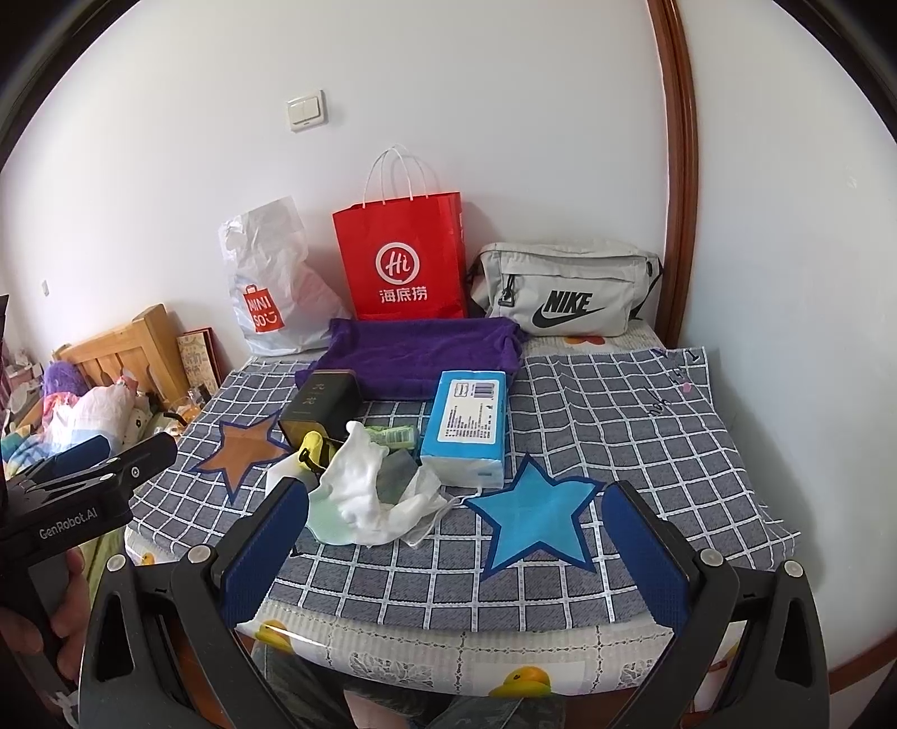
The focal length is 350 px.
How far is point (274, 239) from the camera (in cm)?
53.9
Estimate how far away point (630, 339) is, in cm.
64.2
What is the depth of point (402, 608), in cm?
27.5
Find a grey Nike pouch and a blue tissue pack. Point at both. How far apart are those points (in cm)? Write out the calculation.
Grey Nike pouch: at (568, 289), depth ≈ 61.2 cm
Blue tissue pack: at (462, 446), depth ≈ 37.5 cm
Gap in the image plane ≈ 31.9 cm
Depth gap = 61.2 - 37.5 = 23.7 cm
Total distance = sqrt(gap in the image plane^2 + depth gap^2) = sqrt(31.9^2 + 23.7^2) = 39.7 cm
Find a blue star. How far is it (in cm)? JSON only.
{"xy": [533, 515], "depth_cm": 34.8}
